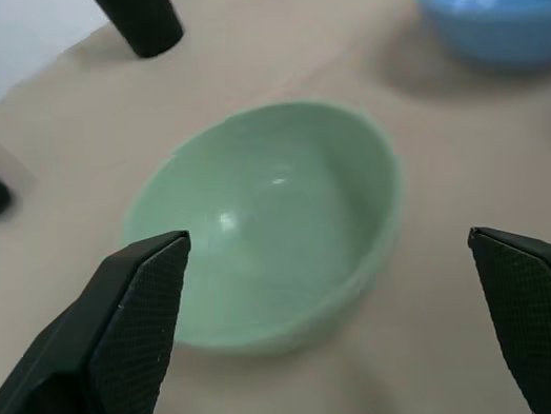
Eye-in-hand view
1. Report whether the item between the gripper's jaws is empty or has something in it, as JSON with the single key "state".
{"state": "empty"}
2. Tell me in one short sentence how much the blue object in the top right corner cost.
I can't tell what the blue object cost from a photo.
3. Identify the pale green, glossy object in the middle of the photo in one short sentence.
It is a bowl.
4. Figure out the depth difference between the point at (131, 5) and the closer point at (119, 356)
Report lengths in millimeters. Use a full sentence.
From the camera, the point at (131, 5) is more distant than the point at (119, 356) by 387 mm.
